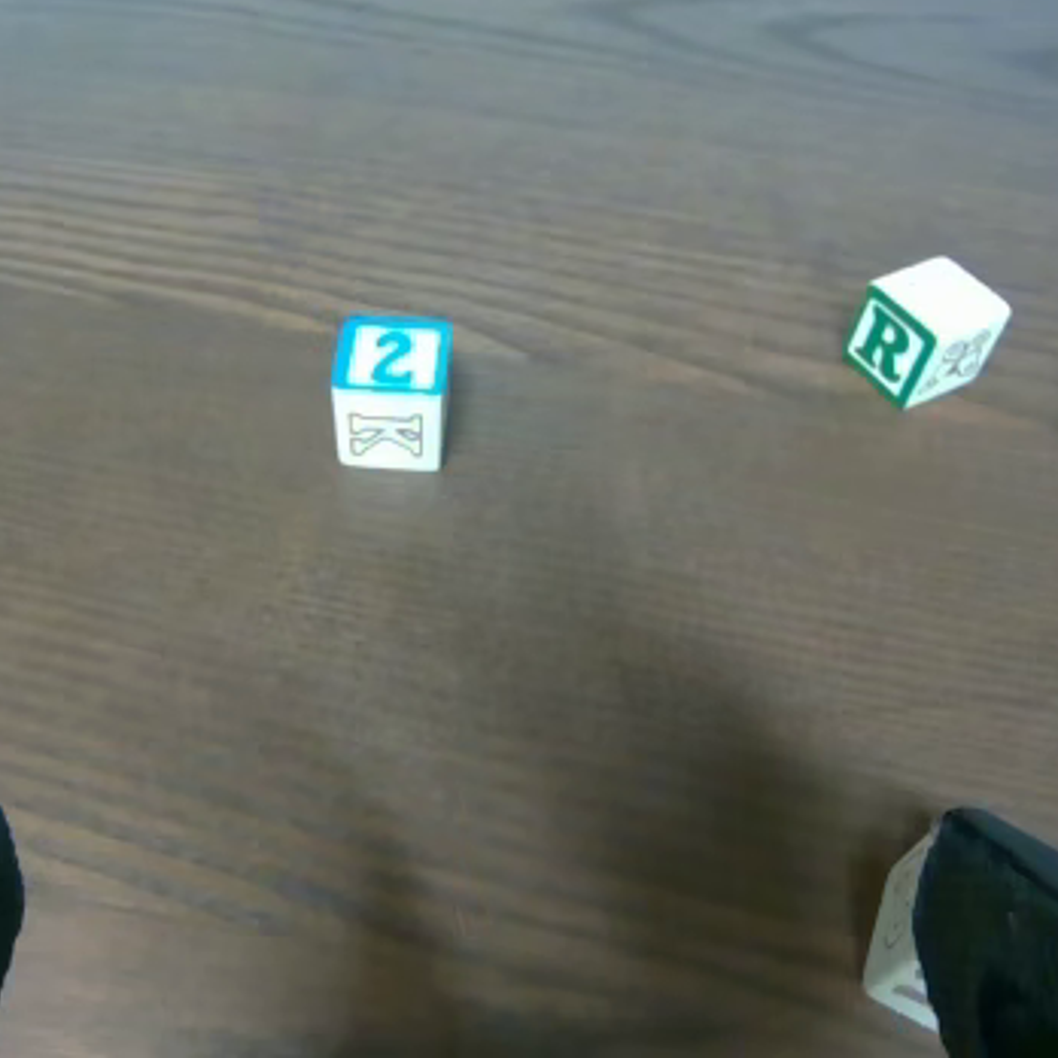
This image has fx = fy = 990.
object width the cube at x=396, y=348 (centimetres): 2.9
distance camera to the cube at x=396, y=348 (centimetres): 26.4
